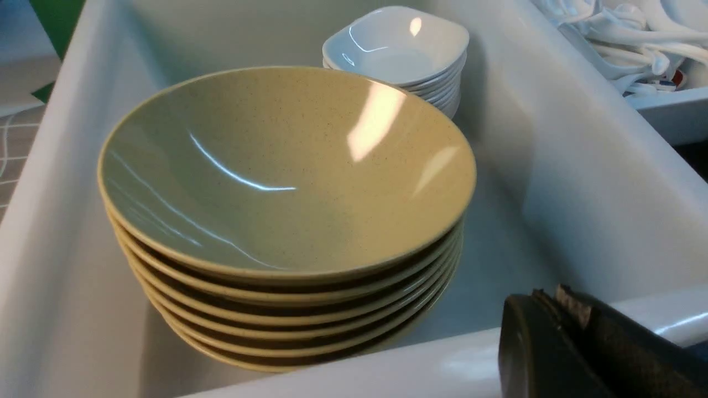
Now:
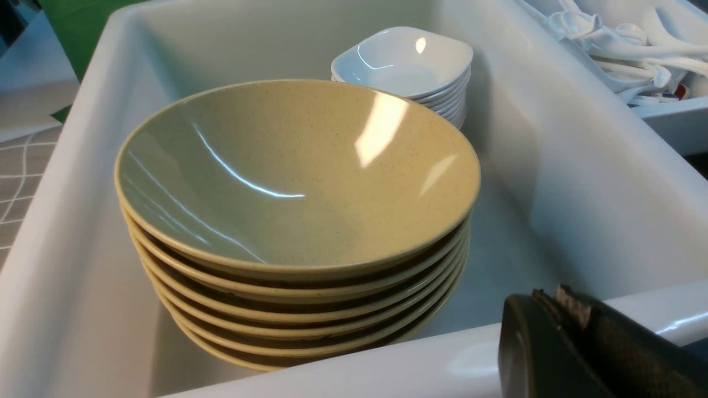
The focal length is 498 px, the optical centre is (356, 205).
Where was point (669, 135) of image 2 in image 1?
[663, 126]
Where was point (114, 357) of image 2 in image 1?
[102, 353]
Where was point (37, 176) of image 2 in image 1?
[20, 159]
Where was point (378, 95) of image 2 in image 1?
[373, 84]
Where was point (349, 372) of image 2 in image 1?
[342, 382]
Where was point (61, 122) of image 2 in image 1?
[43, 103]
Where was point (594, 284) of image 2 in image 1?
[587, 278]
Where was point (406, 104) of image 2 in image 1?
[401, 95]
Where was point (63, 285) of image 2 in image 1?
[47, 283]
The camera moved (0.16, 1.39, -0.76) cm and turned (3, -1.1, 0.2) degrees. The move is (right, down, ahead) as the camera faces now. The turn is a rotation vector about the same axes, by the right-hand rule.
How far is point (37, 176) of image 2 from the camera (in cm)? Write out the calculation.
In image 1: (20, 159)
Lens distortion: small
Without the rotation = (20, 159) rotated by (-3, 1.1, -0.2) degrees = (35, 187)
Disparity in y = 187 - 176 = 11 px
Pixels from centre = 187 - 205 = -18 px
Depth = (focal length * move down - pixels from centre * move ahead) / disparity = (498 * 1.39 - (-18) * (-0.76)) / 11 = (692.22 - 13.68) / 11 = 678.54 / 11 = 61.7 cm
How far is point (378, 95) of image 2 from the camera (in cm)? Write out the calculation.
In image 1: (373, 84)
Lens distortion: small
Without the rotation = (373, 84) rotated by (-3, 1.1, -0.2) degrees = (382, 111)
Disparity in y = 111 - 95 = 16 px
Pixels from centre = 111 - 205 = -94 px
Depth = (focal length * move down - pixels from centre * move ahead) / disparity = (498 * 1.39 - (-94) * (-0.76)) / 16 = (692.22 - 71.44) / 16 = 620.78 / 16 = 38.8 cm
